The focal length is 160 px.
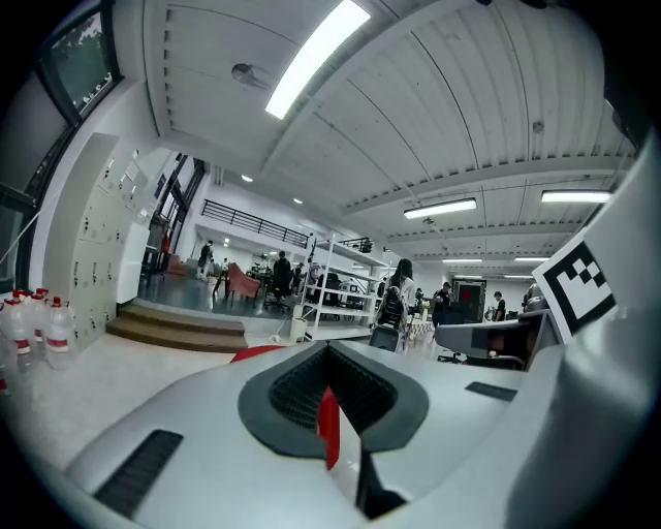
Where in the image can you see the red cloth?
(255, 353)

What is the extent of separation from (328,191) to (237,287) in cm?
261.9

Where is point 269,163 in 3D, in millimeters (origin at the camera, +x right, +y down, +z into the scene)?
(-834, -1577, 2039)

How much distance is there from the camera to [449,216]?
8.462 ft

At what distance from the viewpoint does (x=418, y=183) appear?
2036 mm

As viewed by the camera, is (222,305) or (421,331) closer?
(421,331)

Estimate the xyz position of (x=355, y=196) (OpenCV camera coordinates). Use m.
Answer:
(0.621, -1.382, 2.855)

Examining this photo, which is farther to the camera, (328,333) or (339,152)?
(328,333)

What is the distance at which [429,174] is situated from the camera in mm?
1786

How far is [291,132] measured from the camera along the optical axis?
1.440m

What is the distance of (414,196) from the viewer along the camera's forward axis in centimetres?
205.8

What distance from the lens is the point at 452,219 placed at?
2.635 metres

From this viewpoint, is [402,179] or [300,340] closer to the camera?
[402,179]

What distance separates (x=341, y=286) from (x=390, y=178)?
2187 millimetres

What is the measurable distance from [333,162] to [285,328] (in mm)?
2861

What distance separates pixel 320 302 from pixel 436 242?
383.2 cm

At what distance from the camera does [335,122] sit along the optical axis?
4.562 ft

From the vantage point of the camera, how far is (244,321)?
2288 mm
